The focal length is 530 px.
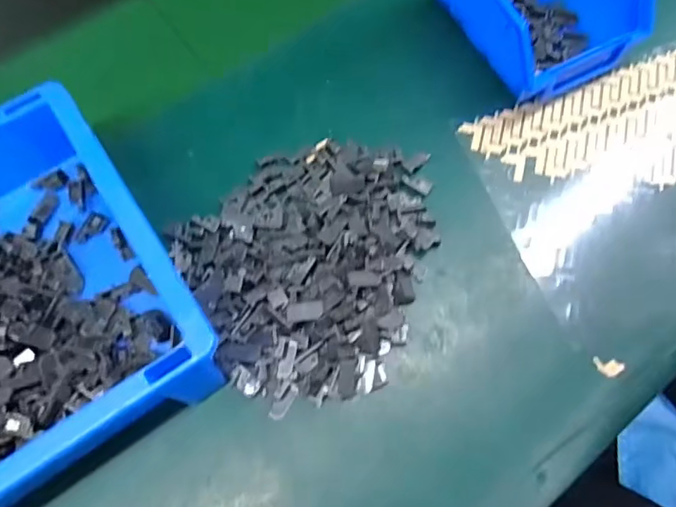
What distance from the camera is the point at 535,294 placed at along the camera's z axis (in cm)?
34.1

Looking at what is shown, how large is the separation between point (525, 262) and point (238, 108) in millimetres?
236

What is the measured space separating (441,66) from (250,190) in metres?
0.174

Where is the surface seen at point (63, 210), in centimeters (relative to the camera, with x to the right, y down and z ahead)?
(-18.2, -2.9, 36.2)

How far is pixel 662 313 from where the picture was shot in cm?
32.6

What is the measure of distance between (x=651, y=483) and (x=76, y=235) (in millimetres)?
422

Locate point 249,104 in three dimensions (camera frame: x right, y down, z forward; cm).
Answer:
(-6.7, -11.4, 40.0)

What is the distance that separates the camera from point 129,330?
12.81 inches

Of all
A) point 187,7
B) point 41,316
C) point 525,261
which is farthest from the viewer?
point 187,7

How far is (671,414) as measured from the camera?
1.534 feet

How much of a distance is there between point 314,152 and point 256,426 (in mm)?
183

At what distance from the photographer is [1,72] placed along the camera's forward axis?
43.7 cm

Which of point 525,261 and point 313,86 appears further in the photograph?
point 313,86

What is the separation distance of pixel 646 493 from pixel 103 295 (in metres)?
0.374

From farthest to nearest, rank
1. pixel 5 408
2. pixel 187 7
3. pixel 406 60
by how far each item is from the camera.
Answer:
pixel 187 7
pixel 406 60
pixel 5 408

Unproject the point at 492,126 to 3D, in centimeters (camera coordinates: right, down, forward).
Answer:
(11.4, -9.3, 38.1)

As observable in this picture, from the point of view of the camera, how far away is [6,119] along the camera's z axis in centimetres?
33.2

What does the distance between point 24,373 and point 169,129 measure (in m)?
0.188

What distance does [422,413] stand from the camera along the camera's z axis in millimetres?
320

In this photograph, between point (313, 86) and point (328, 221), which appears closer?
point (328, 221)

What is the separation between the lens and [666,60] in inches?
15.44

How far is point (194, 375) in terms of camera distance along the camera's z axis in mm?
317
